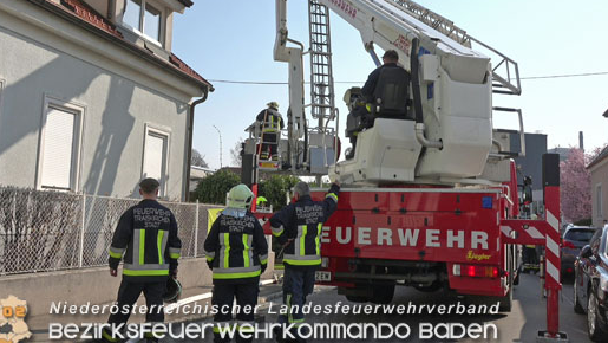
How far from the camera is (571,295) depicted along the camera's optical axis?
12.7 metres

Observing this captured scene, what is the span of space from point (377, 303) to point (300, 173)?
14.4ft

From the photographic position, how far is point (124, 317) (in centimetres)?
604

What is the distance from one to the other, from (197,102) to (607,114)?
2351 centimetres

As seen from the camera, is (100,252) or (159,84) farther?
(159,84)

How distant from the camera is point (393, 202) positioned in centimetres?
738

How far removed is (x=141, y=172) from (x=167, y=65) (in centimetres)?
243

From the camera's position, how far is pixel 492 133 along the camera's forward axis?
8.06 m

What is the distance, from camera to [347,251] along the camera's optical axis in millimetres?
7584

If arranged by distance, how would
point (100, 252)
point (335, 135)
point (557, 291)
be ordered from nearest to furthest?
point (557, 291) < point (100, 252) < point (335, 135)

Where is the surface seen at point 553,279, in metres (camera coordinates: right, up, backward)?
(2.92, -1.27, -6.94)

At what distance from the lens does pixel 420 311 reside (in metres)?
9.20

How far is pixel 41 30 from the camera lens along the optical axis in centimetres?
992

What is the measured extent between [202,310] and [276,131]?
18.3ft

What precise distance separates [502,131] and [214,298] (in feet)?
15.5

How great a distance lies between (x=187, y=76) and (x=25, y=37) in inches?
191

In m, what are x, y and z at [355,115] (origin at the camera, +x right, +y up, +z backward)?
(0.72, 0.77, -8.13)

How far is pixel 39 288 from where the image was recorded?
7492 millimetres

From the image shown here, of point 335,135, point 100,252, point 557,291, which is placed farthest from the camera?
point 335,135

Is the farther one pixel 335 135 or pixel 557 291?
pixel 335 135

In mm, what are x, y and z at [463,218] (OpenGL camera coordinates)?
(1882, -550, -6982)

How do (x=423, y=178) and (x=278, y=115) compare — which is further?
(x=278, y=115)

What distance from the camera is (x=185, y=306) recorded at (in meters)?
8.68
